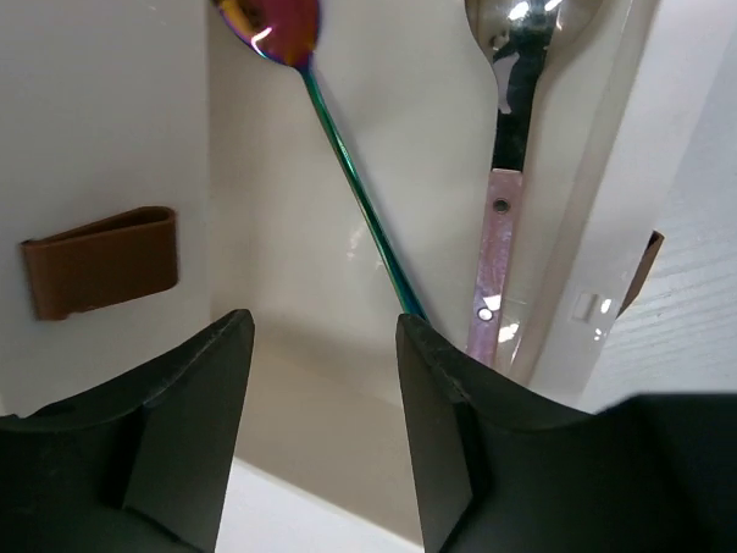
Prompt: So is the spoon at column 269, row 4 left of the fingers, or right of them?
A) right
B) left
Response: B)

